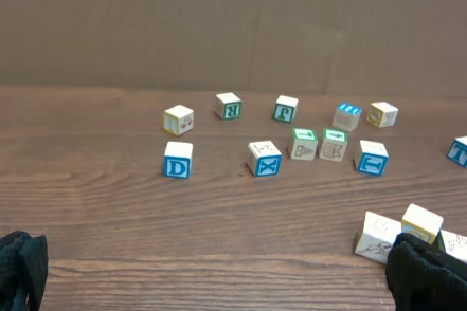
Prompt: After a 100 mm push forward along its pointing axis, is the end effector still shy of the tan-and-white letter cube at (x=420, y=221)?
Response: yep

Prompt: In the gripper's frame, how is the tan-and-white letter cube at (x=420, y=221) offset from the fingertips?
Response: 200 mm right; 141 mm down; 175 mm forward

